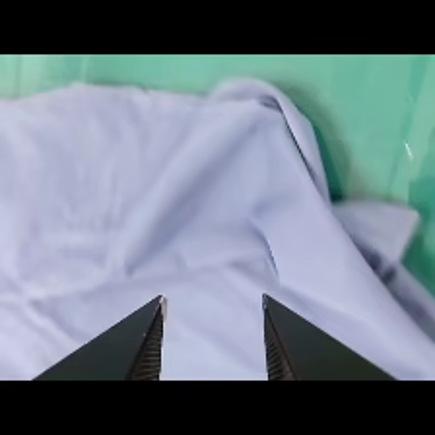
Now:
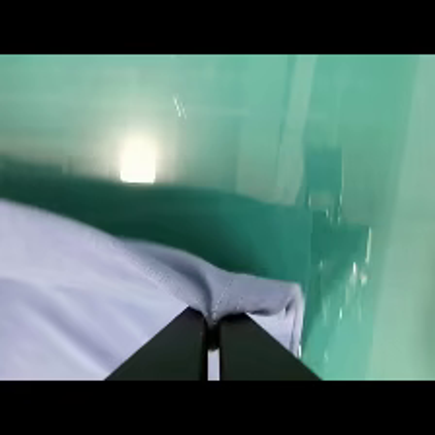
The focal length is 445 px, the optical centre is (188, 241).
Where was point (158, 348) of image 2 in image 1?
on the gripper
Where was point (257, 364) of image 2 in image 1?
on the gripper
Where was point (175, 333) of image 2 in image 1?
on the gripper
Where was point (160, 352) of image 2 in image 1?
on the gripper
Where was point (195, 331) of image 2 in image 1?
on the gripper
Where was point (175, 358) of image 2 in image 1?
on the gripper
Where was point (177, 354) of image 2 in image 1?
on the gripper
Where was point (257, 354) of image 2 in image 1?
on the gripper
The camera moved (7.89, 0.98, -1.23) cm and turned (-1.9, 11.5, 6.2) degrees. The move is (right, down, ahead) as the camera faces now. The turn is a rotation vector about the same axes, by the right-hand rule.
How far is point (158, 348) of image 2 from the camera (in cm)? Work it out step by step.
Same point in image 1: it moves with the camera, so can't triangulate
Depth by eye ≈ 12.1 cm
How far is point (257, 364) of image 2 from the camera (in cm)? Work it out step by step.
Same point in image 1: it moves with the camera, so can't triangulate
Depth by eye ≈ 11.5 cm
